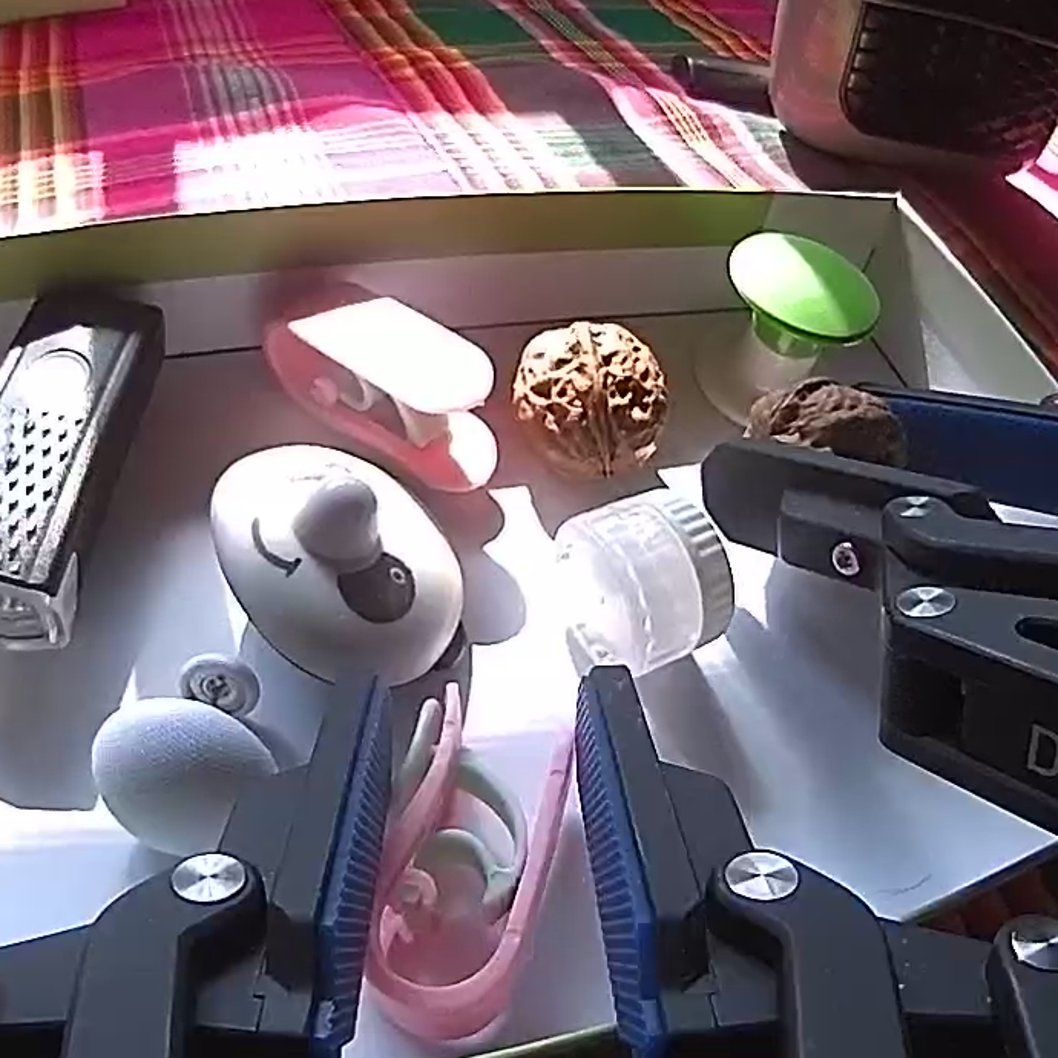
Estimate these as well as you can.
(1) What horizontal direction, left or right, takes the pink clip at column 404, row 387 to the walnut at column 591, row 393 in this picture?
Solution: Right
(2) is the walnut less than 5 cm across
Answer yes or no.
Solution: Yes
